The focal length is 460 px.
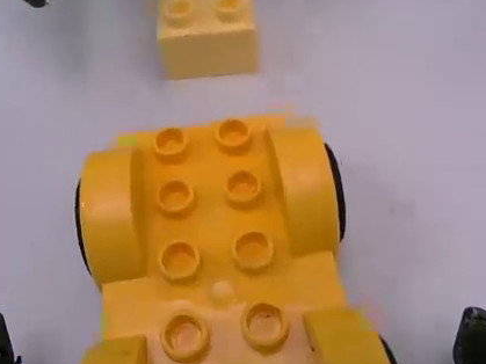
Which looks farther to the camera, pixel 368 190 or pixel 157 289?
pixel 368 190

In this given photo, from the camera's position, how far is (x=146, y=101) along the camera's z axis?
156 mm

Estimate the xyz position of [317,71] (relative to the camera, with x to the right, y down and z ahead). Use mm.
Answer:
(26, -39, 160)

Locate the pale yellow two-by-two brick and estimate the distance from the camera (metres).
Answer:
[208,38], 0.145 metres

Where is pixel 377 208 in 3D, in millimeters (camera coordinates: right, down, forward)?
(38, 7, 130)

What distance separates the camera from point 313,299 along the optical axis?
97 millimetres

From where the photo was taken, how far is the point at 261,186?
108 millimetres

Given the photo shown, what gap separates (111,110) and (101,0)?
0.064 metres

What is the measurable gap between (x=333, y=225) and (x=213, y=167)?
0.033 m

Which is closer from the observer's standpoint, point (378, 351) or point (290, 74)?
point (378, 351)

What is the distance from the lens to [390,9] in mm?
177

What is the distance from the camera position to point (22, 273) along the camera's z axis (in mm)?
123

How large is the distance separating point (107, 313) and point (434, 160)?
0.102 meters

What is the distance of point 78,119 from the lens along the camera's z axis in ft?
0.501

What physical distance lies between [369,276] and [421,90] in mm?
70

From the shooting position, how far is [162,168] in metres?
0.115

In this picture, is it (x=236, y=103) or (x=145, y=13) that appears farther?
(x=145, y=13)

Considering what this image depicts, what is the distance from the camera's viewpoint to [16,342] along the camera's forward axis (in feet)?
0.372
